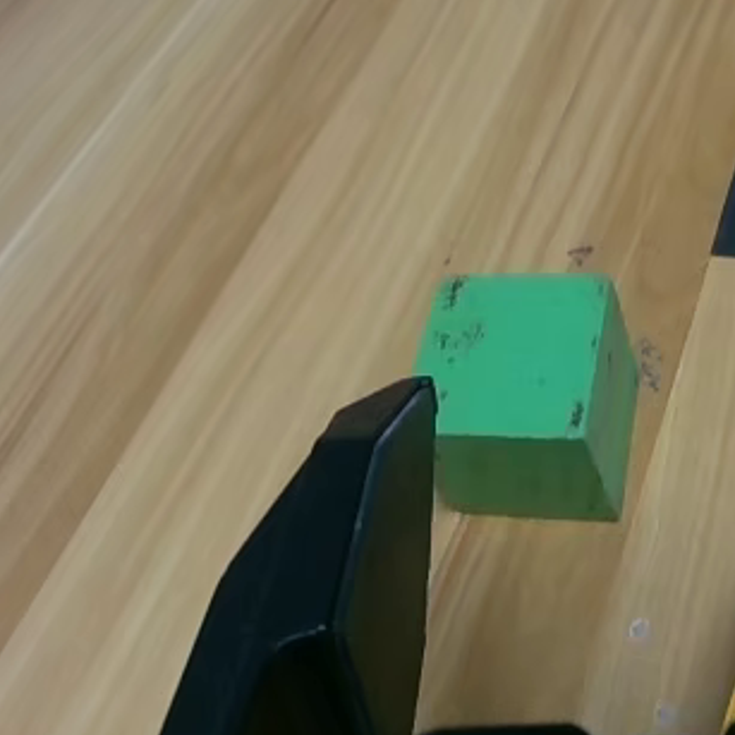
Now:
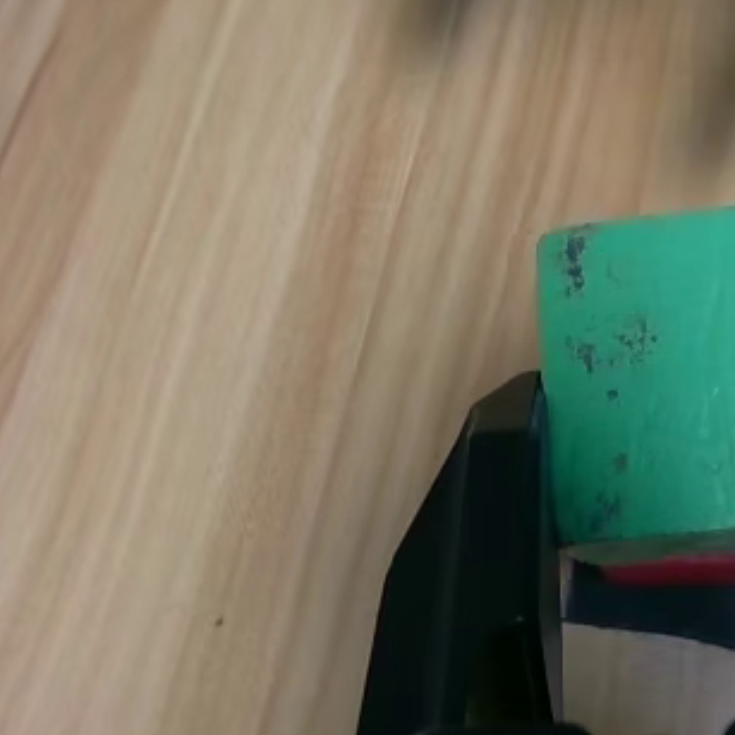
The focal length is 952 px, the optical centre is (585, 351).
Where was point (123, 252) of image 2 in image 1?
[401, 60]
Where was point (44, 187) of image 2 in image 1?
[349, 29]
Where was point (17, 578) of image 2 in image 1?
[307, 237]
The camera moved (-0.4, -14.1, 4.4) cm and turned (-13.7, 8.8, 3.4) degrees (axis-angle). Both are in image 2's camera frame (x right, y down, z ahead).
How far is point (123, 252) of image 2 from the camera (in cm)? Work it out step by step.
In image 1: (401, 60)
Lens distortion: small
With the camera's turn undone = (401, 60) rotated by (13.7, -8.8, -3.4) degrees = (184, -218)
Disparity in y = -218 − 252 = -470 px
Pixels from centre = -218 − 351 = -569 px
Depth = (focal length × move down − pixels from centre × move ahead) ÷ disparity = (952 × (-14.1) − (-569) × 4.4) ÷ (-470) = (-13423.2 − (-2503.6)) ÷ (-470) = -10919.6 ÷ (-470) = 23.2 cm
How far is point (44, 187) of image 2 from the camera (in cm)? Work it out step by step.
In image 1: (349, 29)
Lens distortion: small
With the camera's turn undone = (349, 29) rotated by (13.7, -8.8, -3.4) degrees = (114, -259)
Disparity in y = -259 − 187 = -446 px
Pixels from centre = -259 − 351 = -610 px
Depth = (focal length × move down − pixels from centre × move ahead) ÷ disparity = (952 × (-14.1) − (-610) × 4.4) ÷ (-446) = (-13423.2 − (-2684)) ÷ (-446) = -10739.2 ÷ (-446) = 24.1 cm
